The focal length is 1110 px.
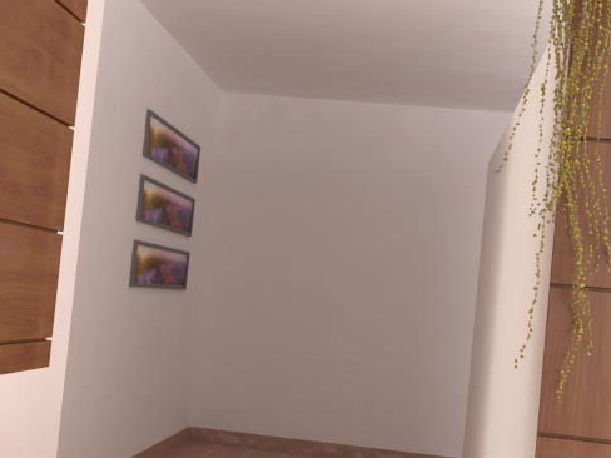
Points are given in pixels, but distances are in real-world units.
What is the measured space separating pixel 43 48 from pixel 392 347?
4.91m

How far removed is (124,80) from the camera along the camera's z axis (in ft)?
17.8

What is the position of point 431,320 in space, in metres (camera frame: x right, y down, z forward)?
(0.87, 0.64, 7.71)

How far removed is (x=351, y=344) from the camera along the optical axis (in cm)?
776

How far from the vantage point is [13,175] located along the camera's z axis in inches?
120

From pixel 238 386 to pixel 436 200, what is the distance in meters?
1.90

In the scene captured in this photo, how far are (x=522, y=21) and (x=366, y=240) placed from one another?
2749mm

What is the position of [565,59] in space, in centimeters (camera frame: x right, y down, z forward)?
(71, -46, 306)

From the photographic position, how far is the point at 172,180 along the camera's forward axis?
6.63 m

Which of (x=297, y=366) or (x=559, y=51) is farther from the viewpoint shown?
(x=297, y=366)

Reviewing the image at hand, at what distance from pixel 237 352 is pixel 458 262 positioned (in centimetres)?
167

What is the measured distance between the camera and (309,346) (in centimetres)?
778

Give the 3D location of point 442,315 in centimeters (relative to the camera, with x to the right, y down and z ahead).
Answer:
(94, 60, 771)

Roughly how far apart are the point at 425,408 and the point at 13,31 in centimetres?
528

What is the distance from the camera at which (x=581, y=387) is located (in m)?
2.99

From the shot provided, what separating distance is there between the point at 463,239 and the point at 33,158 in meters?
4.91

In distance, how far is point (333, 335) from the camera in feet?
25.5

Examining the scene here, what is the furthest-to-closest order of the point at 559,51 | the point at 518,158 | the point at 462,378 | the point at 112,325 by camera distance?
the point at 462,378 > the point at 112,325 > the point at 518,158 > the point at 559,51

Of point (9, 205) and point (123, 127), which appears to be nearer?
point (9, 205)

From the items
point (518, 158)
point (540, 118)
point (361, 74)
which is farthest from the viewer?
point (361, 74)

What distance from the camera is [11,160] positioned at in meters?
3.04

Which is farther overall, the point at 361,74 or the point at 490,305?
the point at 361,74

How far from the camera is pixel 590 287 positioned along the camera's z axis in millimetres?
3024
